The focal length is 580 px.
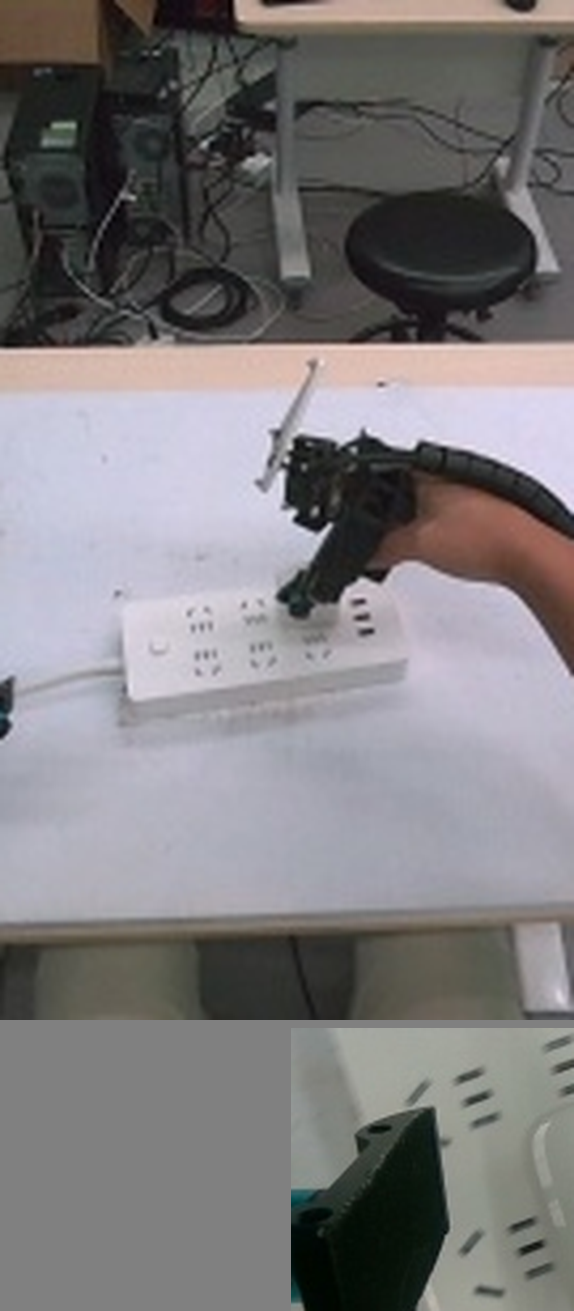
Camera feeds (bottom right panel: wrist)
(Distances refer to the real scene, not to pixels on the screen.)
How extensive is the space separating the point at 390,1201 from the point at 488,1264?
0.066 m

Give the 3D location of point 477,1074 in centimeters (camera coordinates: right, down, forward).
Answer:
(1.2, -2.5, 15.6)

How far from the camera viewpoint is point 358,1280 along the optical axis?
8.2 cm

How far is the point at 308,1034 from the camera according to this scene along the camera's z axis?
20.1 centimetres

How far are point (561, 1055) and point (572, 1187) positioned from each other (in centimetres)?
3.5

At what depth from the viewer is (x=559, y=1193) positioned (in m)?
0.148

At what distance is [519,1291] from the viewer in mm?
150

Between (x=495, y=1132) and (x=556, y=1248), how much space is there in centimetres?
3.5

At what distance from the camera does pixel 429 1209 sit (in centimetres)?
10.8

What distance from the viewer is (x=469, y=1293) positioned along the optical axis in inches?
6.04

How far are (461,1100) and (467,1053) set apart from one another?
0.013 meters

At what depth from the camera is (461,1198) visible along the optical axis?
0.155m

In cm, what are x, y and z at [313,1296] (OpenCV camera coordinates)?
(-1.4, 1.6, 7.9)

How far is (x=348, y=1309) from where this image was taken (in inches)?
3.12

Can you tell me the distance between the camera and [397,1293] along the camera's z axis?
0.308 feet

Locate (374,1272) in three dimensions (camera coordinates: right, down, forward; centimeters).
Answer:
(-0.8, 1.5, 8.7)
